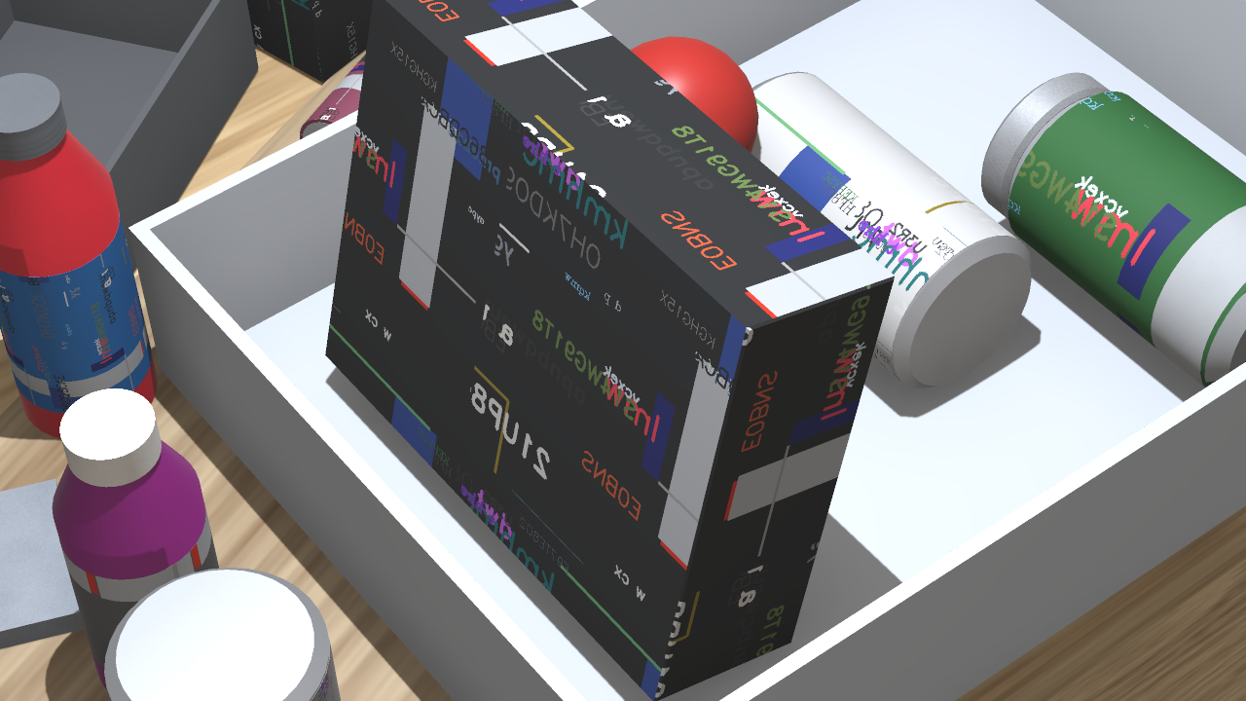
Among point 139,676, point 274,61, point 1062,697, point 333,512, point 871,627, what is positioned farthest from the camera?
point 1062,697

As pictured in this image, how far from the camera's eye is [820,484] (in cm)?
93.2

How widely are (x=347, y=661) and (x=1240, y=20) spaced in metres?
0.419

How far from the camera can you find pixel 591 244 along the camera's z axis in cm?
90.6

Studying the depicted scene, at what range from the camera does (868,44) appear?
1192mm

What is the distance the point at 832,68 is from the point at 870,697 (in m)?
0.341

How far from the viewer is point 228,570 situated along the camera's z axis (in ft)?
2.828

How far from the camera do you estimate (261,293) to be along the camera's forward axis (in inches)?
42.81

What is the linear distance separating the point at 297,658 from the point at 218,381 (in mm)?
212

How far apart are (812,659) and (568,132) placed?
7.23 inches

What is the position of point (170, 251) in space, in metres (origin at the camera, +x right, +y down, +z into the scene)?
(-0.164, -0.036, 1.044)

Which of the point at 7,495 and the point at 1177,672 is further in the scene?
the point at 1177,672

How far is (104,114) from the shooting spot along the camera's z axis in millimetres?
1181

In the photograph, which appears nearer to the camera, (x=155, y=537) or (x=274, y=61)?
(x=155, y=537)

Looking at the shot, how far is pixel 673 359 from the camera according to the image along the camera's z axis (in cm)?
88.8

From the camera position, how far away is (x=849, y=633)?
35.26 inches

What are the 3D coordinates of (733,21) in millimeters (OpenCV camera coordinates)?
(45, -133, 1167)

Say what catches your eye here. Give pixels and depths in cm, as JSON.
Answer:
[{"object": "bottle", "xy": [62, 263], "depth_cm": 99.8}, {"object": "jar", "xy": [1128, 217], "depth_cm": 103.5}]
